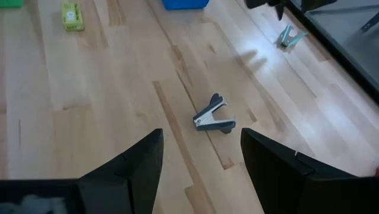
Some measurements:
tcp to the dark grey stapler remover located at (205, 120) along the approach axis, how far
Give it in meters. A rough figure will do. 0.14 metres
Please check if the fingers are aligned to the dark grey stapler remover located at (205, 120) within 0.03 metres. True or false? False
